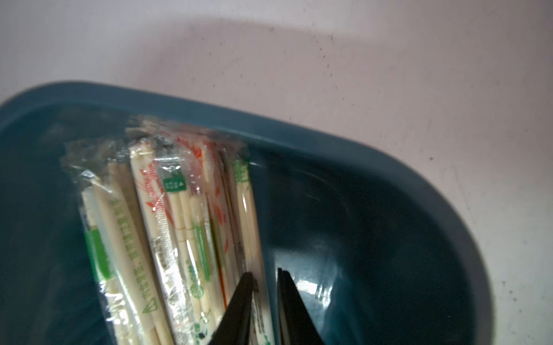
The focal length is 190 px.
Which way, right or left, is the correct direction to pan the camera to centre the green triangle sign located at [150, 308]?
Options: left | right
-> left
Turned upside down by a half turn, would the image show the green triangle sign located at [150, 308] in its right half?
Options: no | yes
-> yes
